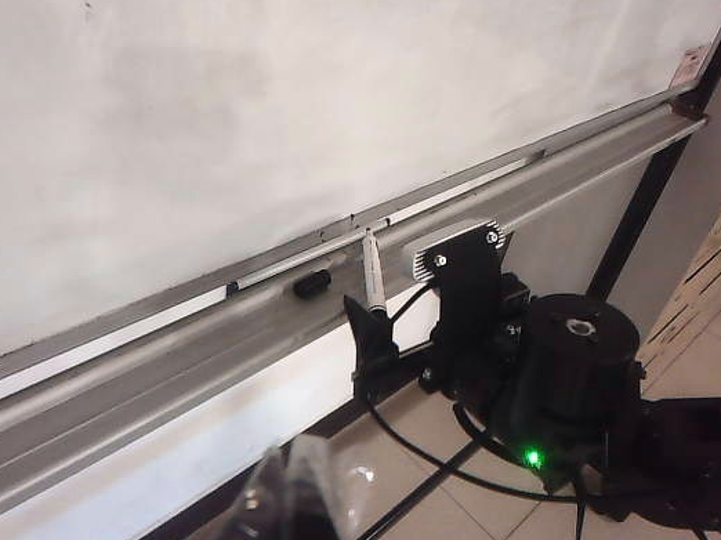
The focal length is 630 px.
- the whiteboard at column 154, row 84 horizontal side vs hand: Left
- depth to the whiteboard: 35.1 centimetres
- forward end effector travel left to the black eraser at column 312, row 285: 37.7 centimetres
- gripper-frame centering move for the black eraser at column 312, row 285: 2.2 centimetres left, then 22.4 centimetres down
